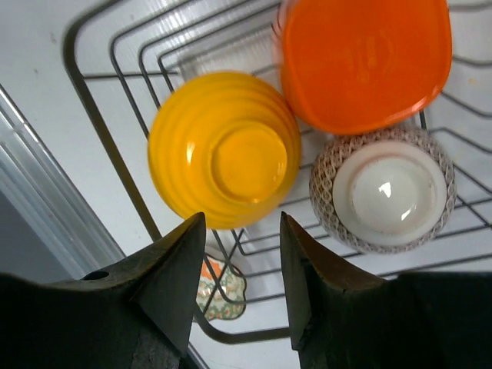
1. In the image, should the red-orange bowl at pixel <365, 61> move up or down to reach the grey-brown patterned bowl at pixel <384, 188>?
down
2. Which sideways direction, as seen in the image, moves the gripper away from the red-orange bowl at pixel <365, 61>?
left
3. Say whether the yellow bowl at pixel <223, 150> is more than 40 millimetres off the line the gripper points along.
nope
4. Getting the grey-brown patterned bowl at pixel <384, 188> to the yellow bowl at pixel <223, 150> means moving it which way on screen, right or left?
left
